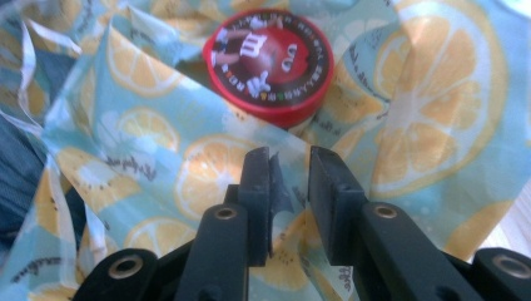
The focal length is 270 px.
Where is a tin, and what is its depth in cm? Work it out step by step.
Pixel: (269, 59)
Edges: (211, 35), (326, 89)
Apparent size = √((326 − 211)² + (89 − 35)²) = 127 px
True size ≈ 6.3 cm
Distance from the camera = focal length × true size ÷ apparent size = 270 × 6.3 ÷ 127 = 13.4 cm
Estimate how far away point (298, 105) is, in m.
0.13
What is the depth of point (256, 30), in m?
0.14
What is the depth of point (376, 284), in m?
0.06
